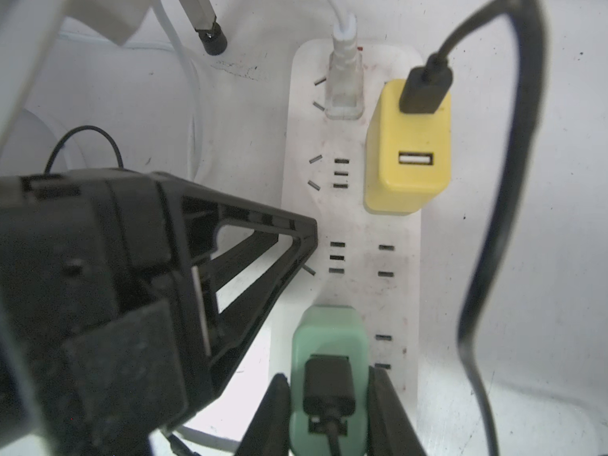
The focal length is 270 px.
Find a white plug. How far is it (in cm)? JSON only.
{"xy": [345, 104], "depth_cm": 14.3}
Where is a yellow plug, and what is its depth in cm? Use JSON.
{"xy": [408, 159], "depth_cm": 9.6}
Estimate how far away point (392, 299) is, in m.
0.141
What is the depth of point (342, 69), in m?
0.125
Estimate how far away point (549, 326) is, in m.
0.158
